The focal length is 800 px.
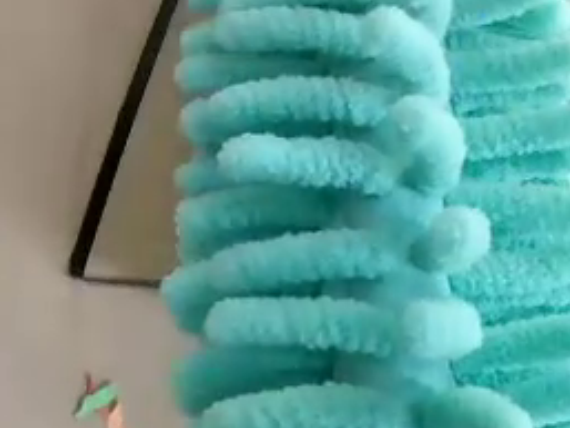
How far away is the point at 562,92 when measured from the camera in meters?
0.108

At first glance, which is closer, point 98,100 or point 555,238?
point 555,238

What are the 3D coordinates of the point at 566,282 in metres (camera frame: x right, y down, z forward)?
(0.038, 0.009, 0.104)

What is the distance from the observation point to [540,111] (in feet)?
0.351

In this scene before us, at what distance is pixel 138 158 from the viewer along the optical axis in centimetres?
48.5

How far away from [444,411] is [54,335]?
373mm

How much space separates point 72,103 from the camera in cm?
43.6

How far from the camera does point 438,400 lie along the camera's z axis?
0.307 feet

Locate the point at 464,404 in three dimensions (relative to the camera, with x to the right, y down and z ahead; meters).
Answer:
(0.021, 0.023, 0.092)

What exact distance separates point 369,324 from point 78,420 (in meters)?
0.389

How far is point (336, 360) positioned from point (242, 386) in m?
0.013

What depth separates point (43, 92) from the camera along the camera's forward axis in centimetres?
41.8

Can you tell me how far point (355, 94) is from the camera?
99mm

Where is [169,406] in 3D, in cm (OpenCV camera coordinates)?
(-7.8, 12.6, 51.7)

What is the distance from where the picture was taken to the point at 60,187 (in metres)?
0.433

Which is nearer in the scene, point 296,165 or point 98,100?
point 296,165

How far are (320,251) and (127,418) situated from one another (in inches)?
16.35

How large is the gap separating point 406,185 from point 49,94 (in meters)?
0.358

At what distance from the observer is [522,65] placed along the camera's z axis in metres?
0.107

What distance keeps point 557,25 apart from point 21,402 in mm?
374
